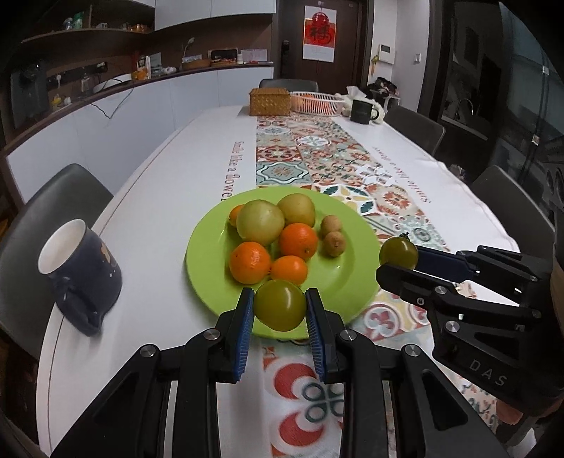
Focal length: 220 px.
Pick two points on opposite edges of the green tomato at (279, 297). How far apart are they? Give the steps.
Physical size ≈ 2.8 cm
Opposite edges: (279, 279), (279, 331)
Size in the image = 331 - 279 = 52 px
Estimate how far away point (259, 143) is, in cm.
50.8
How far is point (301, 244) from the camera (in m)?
0.213
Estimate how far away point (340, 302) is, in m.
0.190
